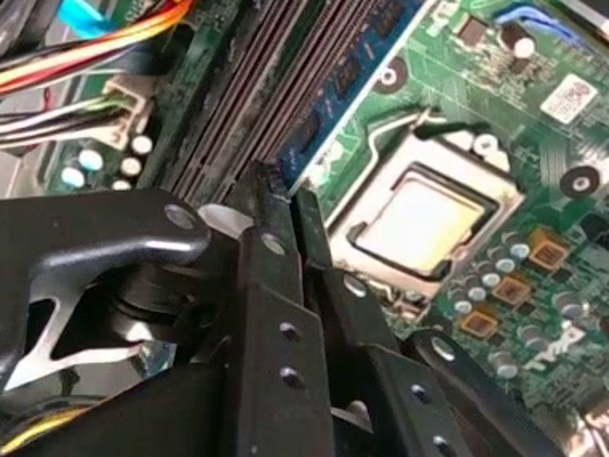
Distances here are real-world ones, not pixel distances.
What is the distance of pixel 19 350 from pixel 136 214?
4.2cm

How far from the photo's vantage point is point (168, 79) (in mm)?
186

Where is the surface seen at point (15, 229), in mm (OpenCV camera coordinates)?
(-42, 0, 89)

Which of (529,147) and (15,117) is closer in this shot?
(15,117)

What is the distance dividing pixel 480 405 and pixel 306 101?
107 mm

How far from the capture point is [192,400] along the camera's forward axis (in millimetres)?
82

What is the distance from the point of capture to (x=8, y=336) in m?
0.071

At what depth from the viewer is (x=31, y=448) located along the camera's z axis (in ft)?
0.212

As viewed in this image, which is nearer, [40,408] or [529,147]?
[529,147]

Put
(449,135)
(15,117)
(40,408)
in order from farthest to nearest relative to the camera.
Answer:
(40,408), (449,135), (15,117)

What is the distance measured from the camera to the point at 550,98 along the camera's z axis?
0.200 meters

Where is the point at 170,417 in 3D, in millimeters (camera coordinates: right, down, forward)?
(-17, 24, 78)

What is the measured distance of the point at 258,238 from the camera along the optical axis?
0.127 m

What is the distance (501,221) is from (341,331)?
120 mm

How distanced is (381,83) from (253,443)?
14.5 centimetres

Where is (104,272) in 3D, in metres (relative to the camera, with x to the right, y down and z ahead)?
(-0.035, 0.008, 0.108)

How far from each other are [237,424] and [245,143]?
0.135m

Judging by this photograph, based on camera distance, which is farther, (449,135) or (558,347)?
(558,347)

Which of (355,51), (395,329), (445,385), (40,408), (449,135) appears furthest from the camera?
(40,408)

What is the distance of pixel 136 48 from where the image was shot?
0.157m

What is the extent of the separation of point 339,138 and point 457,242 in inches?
2.19

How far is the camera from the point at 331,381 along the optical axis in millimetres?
112

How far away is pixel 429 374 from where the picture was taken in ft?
0.344
